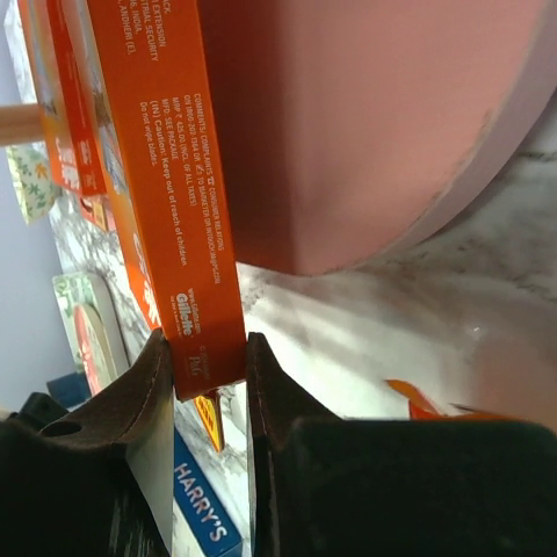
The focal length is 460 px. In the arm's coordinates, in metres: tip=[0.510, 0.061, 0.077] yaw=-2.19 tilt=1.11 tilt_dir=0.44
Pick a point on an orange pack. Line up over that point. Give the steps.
Orange pack: at (136, 46)
Where the gripper would land: (348, 300)
Offset right in the picture: about 0.003 m
Offset up in the picture: about 0.086 m
Picture right, in the arm's axes = (cos(yaw), sin(yaw)) = (cos(-2.19), sin(-2.19)) = (-0.580, -0.814)
Picture up, in the arm's axes = (-sin(yaw), cos(yaw)) = (0.814, -0.580)
Move = offset right * picture right + offset up * picture up = 0.003 * (-0.580, -0.814) + 0.086 * (0.814, -0.580) = (0.068, -0.052) m
Goal = tip + move = (0.510, 0.061) + (0.068, -0.052) = (0.578, 0.009) m
Length of the move = sqrt(0.068^2 + (-0.052)^2) = 0.086 m
Already lined up (within 0.02 m)? 0.086 >= 0.02, so no
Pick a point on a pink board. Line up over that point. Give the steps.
Pink board: at (368, 115)
Where the gripper would land: (348, 300)
Offset right in the picture: about 0.032 m
Offset up in the picture: about 0.071 m
Picture right, in the arm's axes = (cos(yaw), sin(yaw)) = (cos(-2.19), sin(-2.19)) = (-0.580, -0.814)
Picture up, in the arm's axes = (-sin(yaw), cos(yaw)) = (0.814, -0.580)
Move = offset right * picture right + offset up * picture up = 0.032 * (-0.580, -0.814) + 0.071 * (0.814, -0.580) = (0.039, -0.067) m
Goal = tip + move = (0.510, 0.061) + (0.039, -0.067) = (0.549, -0.006) m
Length of the move = sqrt(0.039^2 + (-0.067)^2) = 0.078 m
Already lined up (within 0.02 m)? 0.078 >= 0.02, so no
